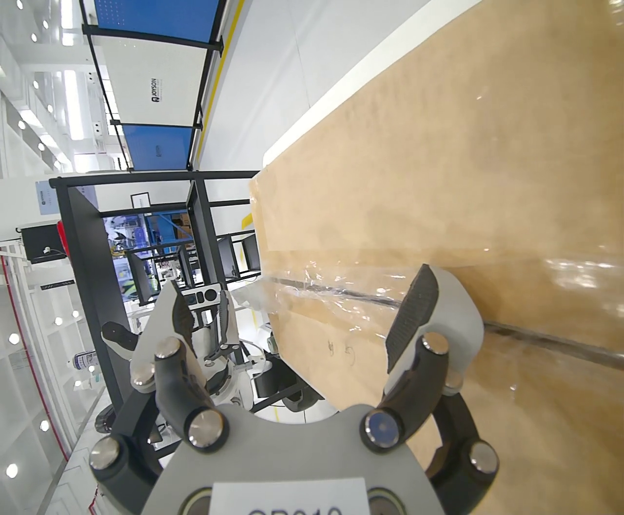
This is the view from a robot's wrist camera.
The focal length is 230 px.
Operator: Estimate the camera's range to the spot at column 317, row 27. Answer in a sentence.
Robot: The camera is 1.150 metres from the spot at column 317, row 27.
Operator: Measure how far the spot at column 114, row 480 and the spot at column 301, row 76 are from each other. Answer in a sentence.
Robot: It comes to 1.733 metres.
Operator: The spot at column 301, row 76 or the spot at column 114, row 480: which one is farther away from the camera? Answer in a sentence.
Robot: The spot at column 301, row 76 is the more distant one.
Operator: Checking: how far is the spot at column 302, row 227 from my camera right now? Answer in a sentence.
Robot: It's 0.201 metres away.
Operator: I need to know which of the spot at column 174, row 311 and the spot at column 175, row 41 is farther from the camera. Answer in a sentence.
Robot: That would be the spot at column 175, row 41.
